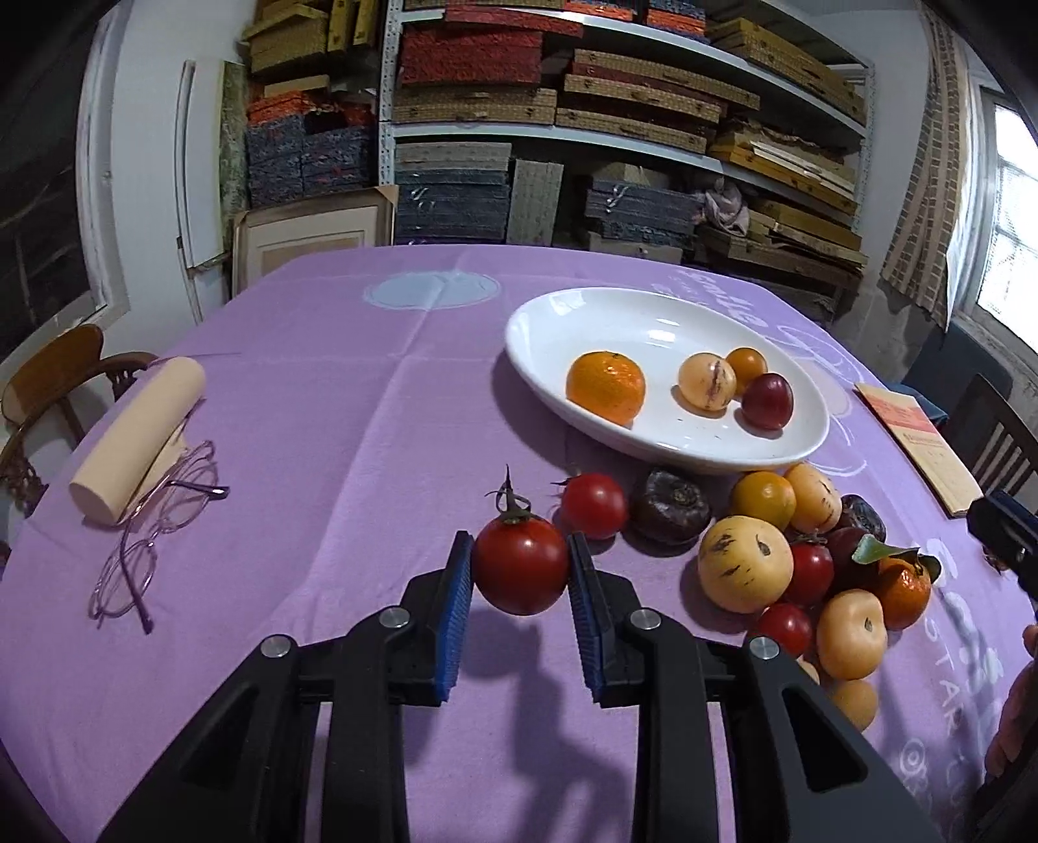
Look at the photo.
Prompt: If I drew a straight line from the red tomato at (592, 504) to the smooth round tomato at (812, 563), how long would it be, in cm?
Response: 11.2 centimeters

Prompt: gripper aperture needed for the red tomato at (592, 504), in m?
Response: 0.030 meters

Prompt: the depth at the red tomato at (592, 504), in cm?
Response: 17.2 centimeters

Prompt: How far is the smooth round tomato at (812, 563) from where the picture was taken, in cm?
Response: 14.4 centimeters

